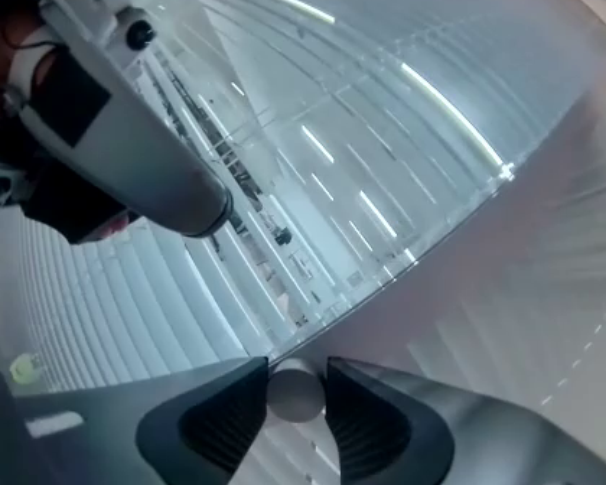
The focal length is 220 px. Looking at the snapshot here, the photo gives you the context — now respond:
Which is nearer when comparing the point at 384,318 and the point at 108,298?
the point at 384,318

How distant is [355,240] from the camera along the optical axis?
0.509 ft

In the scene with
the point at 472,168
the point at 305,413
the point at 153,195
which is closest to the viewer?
the point at 153,195

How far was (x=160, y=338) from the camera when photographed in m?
0.163

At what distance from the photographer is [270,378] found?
10.2 centimetres

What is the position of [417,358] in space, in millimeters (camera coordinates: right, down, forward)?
(78, 78, 127)

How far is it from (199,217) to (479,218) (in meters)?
0.162

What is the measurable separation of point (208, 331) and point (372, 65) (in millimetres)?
284

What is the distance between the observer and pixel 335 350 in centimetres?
11.0

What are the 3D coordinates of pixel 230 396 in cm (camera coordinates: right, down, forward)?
(-2.9, 6.3, 7.4)

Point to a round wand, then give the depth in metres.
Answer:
(295, 394), 0.097 metres

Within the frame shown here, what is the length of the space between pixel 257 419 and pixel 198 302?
10.4cm

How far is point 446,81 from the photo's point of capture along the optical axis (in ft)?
0.536

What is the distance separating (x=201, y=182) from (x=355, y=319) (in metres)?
0.098

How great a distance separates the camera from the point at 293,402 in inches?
3.76

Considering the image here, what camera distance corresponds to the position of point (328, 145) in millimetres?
168

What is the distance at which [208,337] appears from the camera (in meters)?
0.160

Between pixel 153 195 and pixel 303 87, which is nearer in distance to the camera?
pixel 153 195
